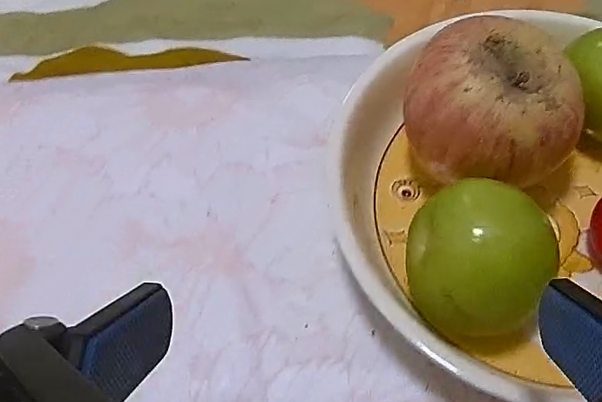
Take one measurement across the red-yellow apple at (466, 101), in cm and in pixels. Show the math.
Physical span ≈ 7.0 cm
Edge pixels: (402, 101), (584, 101)
Span in pixels = 584 − 402 = 182 px
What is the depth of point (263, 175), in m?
0.282
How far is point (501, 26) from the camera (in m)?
0.246
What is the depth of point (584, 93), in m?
0.267
